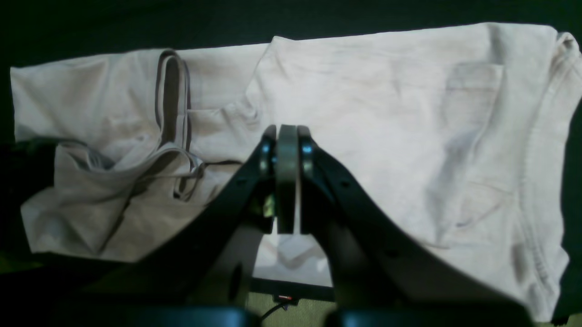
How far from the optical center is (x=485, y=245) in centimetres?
18.2

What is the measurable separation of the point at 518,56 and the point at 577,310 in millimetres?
191

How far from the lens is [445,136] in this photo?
0.581ft

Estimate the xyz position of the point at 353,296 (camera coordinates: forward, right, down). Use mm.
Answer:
(67, 17, 36)

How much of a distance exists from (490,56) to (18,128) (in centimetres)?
42.0

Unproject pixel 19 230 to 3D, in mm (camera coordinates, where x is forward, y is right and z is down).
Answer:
(259, -288, 71)

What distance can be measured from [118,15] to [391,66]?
0.807 ft

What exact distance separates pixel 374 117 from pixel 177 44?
181 millimetres

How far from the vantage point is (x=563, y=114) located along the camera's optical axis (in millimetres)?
171

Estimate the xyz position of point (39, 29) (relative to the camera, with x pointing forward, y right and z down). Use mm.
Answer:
(243, -252, -135)

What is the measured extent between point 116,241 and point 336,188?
0.828 ft

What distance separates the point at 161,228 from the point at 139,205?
0.030m

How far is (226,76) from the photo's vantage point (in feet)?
0.693

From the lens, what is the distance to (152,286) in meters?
0.046

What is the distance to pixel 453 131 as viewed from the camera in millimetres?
175

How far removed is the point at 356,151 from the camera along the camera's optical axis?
7.63 inches

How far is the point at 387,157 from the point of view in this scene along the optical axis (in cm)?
18.9

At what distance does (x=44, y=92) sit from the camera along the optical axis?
0.794 ft

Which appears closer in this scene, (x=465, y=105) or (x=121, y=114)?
(x=465, y=105)

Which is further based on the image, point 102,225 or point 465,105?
point 102,225

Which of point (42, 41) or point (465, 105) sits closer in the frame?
point (465, 105)
